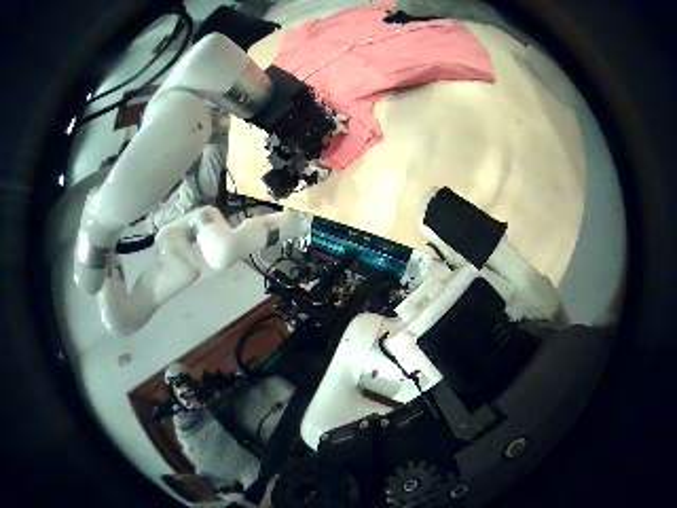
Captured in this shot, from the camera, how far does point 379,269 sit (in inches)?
17.89

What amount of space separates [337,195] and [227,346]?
1.628 meters

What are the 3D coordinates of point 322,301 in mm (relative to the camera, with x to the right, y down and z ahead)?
(-17, 91, 272)

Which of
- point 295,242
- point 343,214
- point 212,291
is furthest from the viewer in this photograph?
point 212,291

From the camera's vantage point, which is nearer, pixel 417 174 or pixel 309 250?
pixel 417 174

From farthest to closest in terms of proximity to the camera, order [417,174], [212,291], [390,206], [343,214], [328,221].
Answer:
[212,291] > [328,221] > [343,214] > [390,206] > [417,174]

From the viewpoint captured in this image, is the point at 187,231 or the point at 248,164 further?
the point at 248,164

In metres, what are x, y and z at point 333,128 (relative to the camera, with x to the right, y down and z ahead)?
(0.002, -0.260, 0.290)

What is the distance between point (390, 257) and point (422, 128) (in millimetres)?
323

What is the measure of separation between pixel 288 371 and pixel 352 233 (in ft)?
1.886

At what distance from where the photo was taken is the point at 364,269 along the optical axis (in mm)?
482

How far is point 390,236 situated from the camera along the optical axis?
0.362 metres

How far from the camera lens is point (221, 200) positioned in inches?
48.34

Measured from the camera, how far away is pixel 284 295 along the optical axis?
0.897 ft

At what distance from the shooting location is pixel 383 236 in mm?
370

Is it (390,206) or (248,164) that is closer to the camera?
(390,206)

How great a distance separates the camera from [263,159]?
48.4cm

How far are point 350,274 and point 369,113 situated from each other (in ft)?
1.494

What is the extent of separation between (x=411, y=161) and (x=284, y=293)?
36.2cm

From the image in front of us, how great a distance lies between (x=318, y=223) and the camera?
0.512m

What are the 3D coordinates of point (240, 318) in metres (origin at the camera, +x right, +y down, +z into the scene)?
(-0.964, 0.721, 1.444)

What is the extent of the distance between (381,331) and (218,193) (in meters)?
1.555

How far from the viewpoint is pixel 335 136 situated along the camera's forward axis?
339 mm
